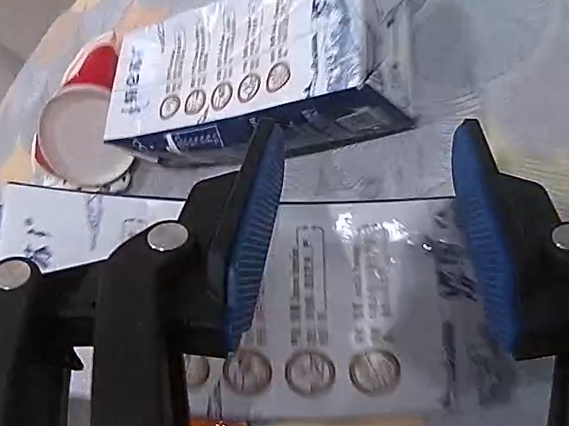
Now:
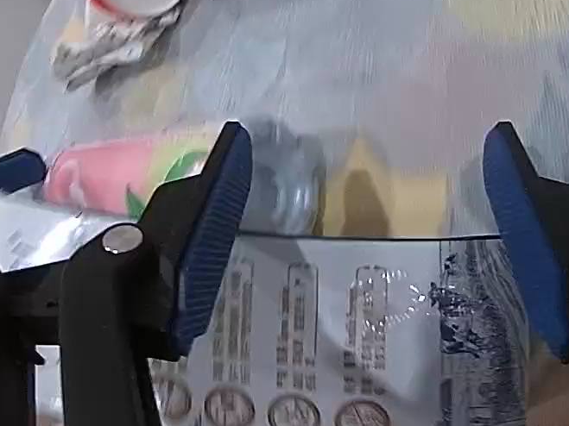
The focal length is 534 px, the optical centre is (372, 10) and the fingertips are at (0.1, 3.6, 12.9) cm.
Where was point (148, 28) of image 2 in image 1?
[97, 191]
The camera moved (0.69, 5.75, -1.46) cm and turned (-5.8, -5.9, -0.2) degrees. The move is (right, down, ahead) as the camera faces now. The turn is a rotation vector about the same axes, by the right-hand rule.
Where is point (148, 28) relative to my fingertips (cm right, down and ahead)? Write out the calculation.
In image 1: (97, 191)
Lens distortion: too large to triangulate
Estimated depth ≈ 25.7 cm
Right of the camera ≈ -11.5 cm
Down from the camera ≈ 0.9 cm
From the fingertips = (right, down, depth) - fingertips = (-11.5, 0.9, 25.7) - (0.1, 3.6, 12.9) = (-11.6, -2.7, 12.8) cm
Between the fingers? no
